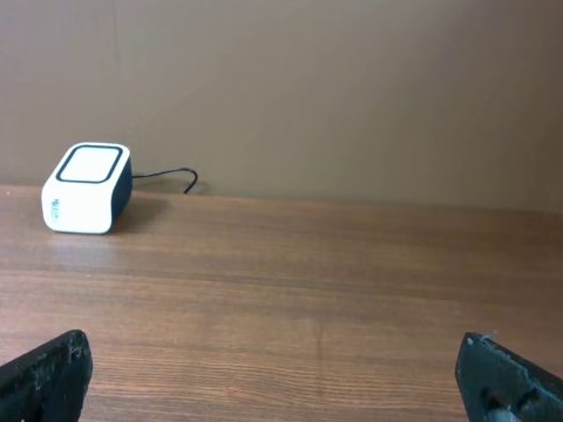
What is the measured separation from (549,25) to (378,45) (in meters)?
0.24

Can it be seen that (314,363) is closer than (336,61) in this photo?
Yes

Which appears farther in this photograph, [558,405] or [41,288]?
[41,288]

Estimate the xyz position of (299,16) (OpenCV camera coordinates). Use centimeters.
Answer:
(2.5, -26.9, 52.4)

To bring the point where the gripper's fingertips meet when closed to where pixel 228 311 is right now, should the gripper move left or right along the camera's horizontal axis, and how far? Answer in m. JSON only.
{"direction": "left", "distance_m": 0.051}

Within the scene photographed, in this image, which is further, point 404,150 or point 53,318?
point 404,150

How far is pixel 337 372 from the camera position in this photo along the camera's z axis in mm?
320

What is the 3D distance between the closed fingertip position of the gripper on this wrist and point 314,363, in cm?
25.3

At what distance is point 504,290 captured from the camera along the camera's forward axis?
0.44 metres

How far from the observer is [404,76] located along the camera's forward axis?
0.56m

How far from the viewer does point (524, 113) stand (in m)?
0.59

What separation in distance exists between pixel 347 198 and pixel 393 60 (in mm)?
223

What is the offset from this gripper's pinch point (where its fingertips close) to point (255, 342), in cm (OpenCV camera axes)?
(-2.2, 8.5, 24.9)

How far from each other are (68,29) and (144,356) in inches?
18.41

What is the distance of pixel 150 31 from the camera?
0.53m

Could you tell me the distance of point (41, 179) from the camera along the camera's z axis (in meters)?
0.62

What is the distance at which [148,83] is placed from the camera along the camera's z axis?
0.56 metres

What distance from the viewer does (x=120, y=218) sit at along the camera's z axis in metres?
0.53

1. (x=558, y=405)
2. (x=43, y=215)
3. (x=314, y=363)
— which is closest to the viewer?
(x=558, y=405)

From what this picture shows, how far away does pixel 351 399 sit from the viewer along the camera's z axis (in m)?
0.30

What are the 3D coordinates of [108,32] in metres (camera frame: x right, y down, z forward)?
(-0.243, -0.252, 0.526)

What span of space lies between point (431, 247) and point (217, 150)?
0.35 meters

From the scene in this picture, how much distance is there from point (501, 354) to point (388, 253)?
1.411ft

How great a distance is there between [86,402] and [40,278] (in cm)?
18.4

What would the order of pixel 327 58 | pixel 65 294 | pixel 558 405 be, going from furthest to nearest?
pixel 327 58
pixel 65 294
pixel 558 405

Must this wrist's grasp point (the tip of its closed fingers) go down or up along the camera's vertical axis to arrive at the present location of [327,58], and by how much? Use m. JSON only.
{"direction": "up", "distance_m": 0.255}

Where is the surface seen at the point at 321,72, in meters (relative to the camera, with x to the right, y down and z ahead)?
(0.059, -0.203, 0.556)
